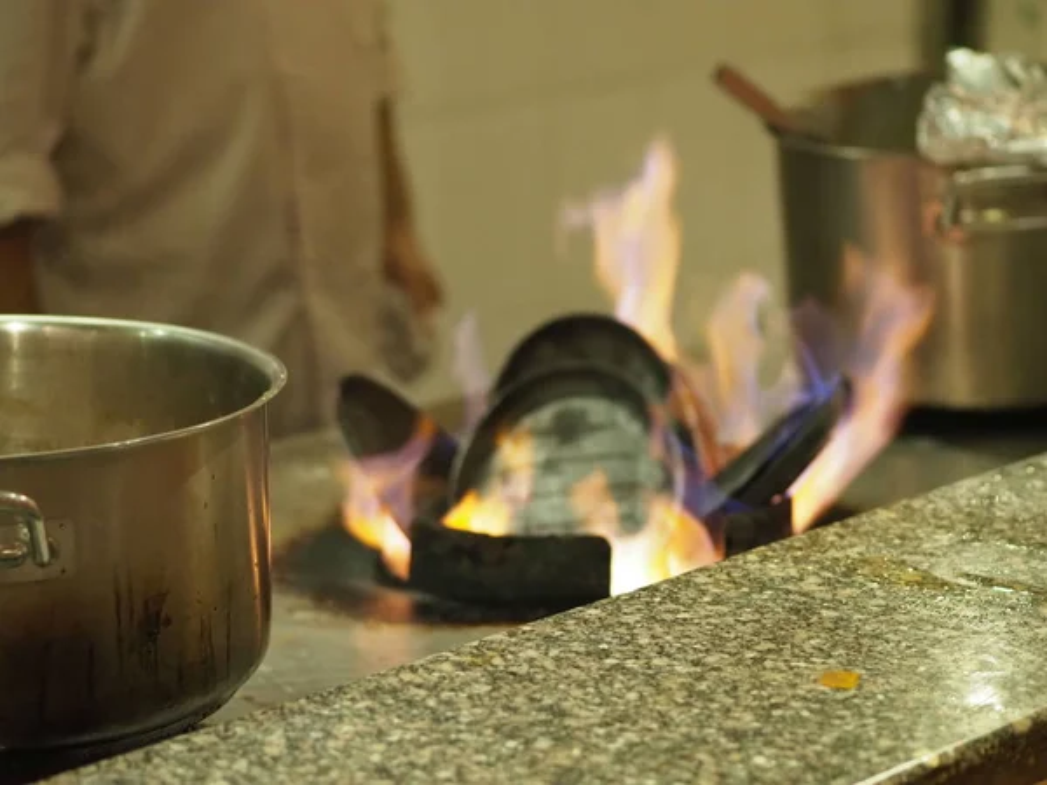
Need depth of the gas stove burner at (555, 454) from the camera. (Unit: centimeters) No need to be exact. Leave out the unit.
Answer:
220
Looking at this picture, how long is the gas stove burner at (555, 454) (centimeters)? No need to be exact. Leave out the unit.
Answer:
38
